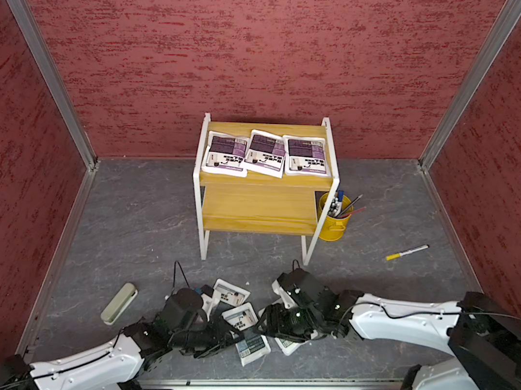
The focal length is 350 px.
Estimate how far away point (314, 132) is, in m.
0.822
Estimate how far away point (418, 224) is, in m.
1.072
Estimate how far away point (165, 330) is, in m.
0.661
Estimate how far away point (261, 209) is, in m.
0.898
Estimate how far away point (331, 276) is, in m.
0.972
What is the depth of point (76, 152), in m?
1.205
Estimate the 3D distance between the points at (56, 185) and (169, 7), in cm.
60.8
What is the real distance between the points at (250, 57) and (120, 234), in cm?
63.4
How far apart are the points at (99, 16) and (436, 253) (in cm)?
111.6
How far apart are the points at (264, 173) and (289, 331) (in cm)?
34.1
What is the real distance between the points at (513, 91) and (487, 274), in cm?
49.2
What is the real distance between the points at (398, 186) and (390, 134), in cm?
18.0
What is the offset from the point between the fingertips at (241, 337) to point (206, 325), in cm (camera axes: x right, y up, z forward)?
-7.4, 5.3, -6.6
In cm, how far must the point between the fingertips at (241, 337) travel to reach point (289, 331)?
12.3
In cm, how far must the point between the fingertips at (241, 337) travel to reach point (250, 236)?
30.5
